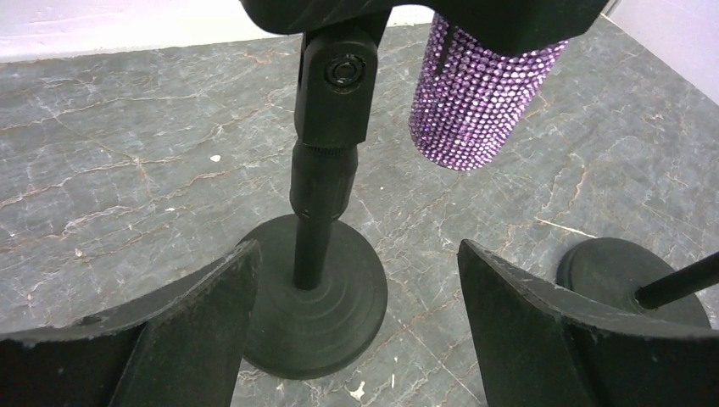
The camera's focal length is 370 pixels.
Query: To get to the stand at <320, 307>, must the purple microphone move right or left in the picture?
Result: left
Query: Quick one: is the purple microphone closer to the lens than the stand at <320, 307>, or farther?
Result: closer
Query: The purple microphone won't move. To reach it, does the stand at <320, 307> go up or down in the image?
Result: up
